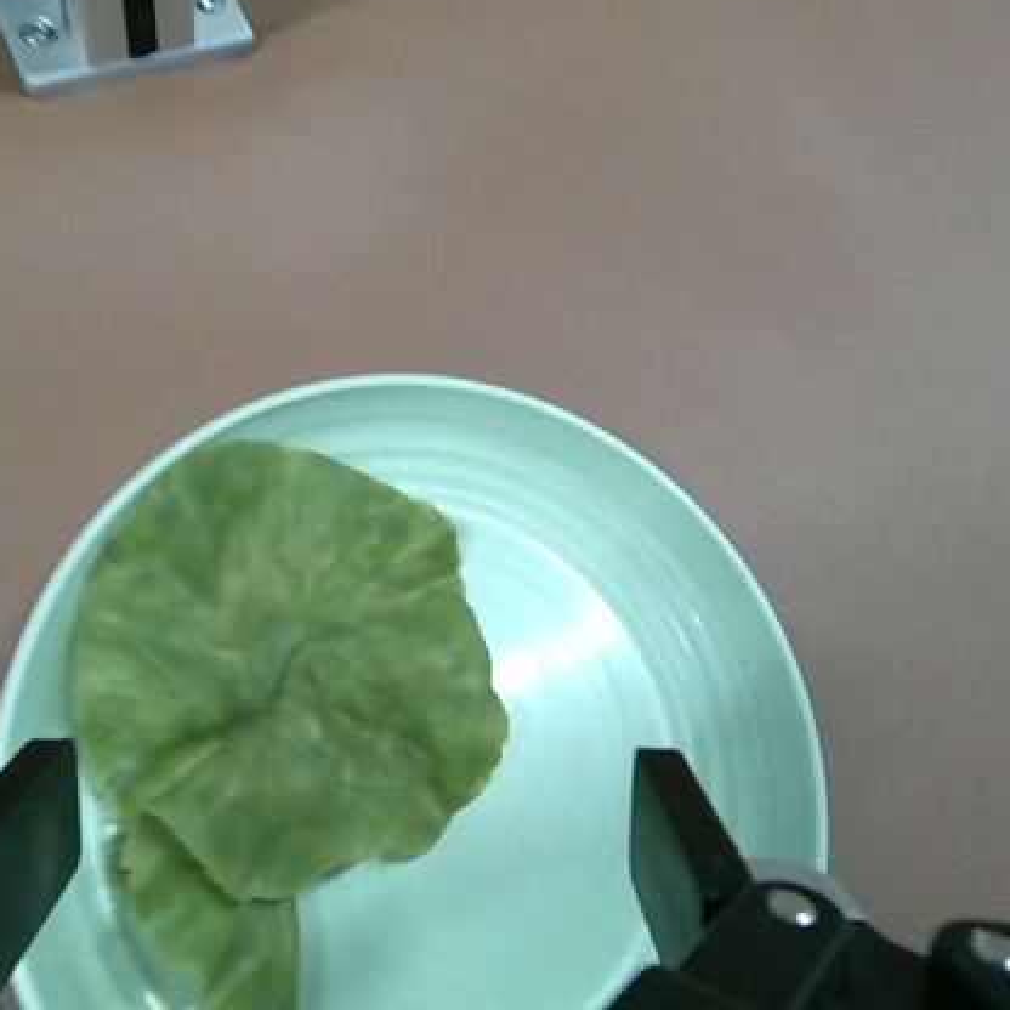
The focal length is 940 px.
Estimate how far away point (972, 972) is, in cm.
9.3
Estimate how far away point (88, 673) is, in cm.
22.0
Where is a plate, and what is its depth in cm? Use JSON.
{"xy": [673, 622], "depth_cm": 25.9}
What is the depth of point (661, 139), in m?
0.353
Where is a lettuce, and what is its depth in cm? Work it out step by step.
Pixel: (285, 671)
Edge pixels: (109, 871), (431, 505)
Size in pixels = √((431 − 109)² + (871 − 505)²) = 487 px
Physical size ≈ 11.9 cm
Depth = focal length × physical size ÷ size in pixels = 940 × 11.9 ÷ 487 = 23.0 cm
